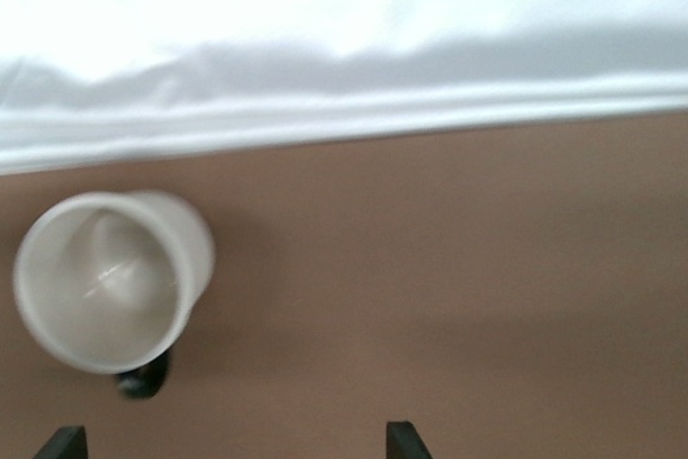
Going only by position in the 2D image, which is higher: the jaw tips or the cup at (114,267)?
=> In the 2D image, the cup at (114,267) appears higher than the jaw tips.
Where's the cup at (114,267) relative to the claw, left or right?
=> I'd say left.
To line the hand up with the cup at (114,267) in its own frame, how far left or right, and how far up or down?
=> Go 9.4 cm to the left and 2.5 cm up.
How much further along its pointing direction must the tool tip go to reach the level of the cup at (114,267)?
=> The cup at (114,267): 18.3 cm.
